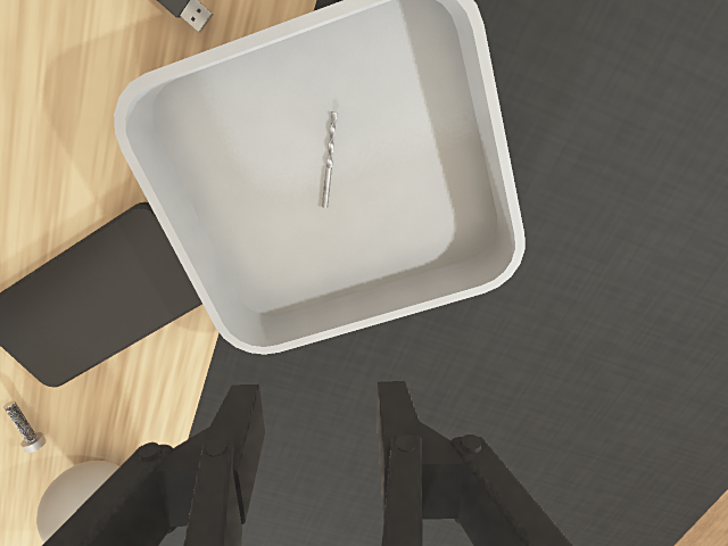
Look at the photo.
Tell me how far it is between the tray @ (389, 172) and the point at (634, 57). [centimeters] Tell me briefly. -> About 15.2 centimetres.
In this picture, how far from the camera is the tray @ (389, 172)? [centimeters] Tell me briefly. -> Close to 30.2 centimetres.
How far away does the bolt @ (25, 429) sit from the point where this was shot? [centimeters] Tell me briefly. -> Close to 37.2 centimetres.
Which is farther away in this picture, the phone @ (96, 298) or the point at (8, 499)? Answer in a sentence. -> The point at (8, 499) sits farther back.
